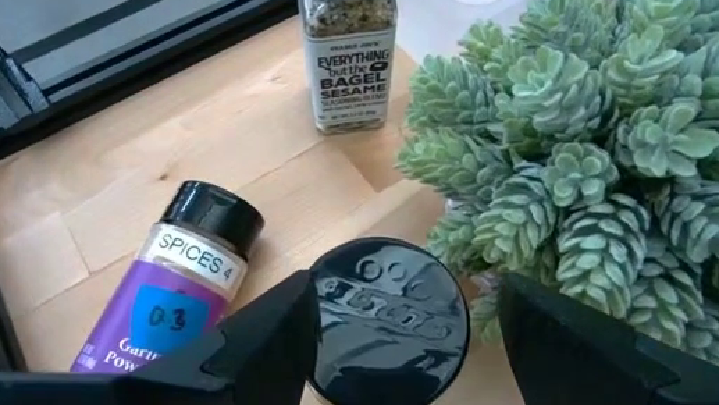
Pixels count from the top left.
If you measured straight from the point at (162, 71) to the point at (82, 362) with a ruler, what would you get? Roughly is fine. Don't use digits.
one hundred eighty-six millimetres
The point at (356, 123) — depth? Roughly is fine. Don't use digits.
two hundred sixty-three millimetres
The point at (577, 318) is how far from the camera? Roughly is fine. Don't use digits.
seventy-nine millimetres
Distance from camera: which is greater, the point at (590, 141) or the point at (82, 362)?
the point at (82, 362)
